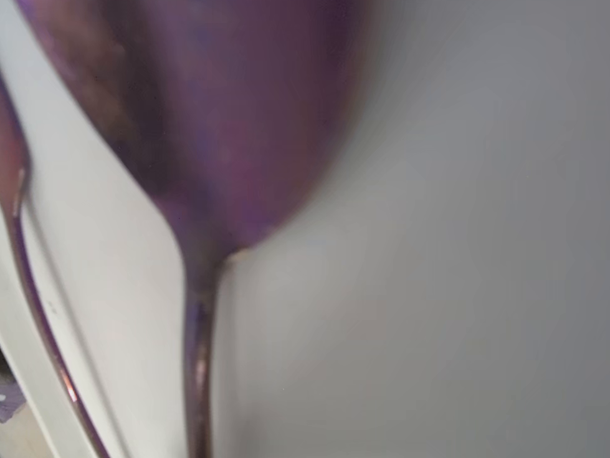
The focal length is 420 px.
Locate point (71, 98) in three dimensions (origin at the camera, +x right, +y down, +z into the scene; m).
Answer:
(-0.031, -0.016, 0.052)

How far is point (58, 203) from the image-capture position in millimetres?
63

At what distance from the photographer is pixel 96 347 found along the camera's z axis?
0.083 m

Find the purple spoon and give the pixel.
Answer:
[191, 95]

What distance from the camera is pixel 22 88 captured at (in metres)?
0.057

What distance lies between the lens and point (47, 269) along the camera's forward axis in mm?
82

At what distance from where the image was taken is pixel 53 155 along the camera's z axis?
0.193 feet

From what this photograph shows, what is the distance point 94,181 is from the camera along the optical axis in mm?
56

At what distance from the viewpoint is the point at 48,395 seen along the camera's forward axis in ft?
0.365

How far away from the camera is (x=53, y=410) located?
0.113 m

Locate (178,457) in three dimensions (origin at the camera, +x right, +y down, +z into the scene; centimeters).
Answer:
(-2.7, 4.5, 8.1)
